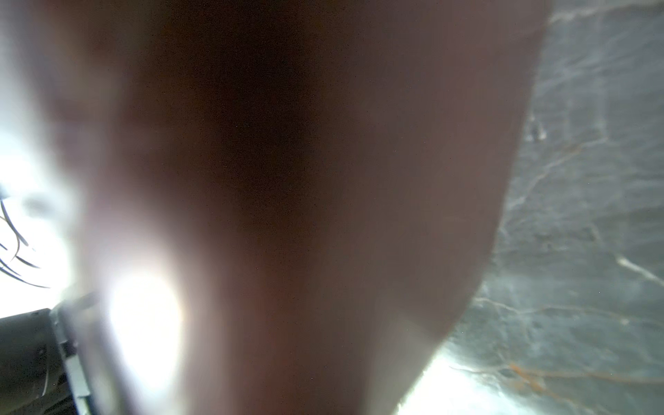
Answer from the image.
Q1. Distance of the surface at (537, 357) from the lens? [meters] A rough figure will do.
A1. Around 0.07 m.

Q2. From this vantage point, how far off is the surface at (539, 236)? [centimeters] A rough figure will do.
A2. Around 7 cm.

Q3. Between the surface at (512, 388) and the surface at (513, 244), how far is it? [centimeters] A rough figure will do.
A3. Around 5 cm.

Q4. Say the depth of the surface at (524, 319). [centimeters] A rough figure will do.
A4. Around 7 cm.

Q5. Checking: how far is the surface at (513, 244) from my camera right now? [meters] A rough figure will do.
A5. Around 0.07 m.

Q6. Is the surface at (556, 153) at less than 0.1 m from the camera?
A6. Yes.

